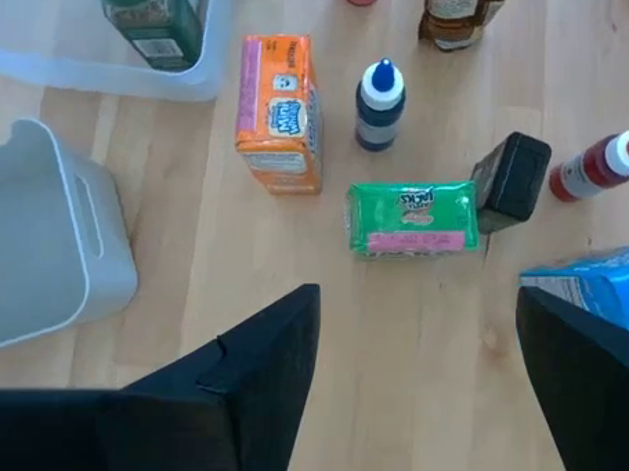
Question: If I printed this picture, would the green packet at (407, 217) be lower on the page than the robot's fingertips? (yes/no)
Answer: No

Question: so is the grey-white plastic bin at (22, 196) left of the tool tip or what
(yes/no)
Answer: Yes

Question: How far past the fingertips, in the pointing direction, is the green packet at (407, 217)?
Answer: 136 mm

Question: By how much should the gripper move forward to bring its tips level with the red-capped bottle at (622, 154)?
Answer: 193 mm

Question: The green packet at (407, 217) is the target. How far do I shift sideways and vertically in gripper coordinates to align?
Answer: Right 6 mm, down 24 mm

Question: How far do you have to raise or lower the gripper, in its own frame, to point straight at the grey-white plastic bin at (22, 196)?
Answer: Down 42 mm

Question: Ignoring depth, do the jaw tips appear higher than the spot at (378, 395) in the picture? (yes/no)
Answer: Yes

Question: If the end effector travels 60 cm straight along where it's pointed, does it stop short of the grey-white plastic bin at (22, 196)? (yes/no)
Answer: No

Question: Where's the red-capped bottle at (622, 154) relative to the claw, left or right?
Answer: Right

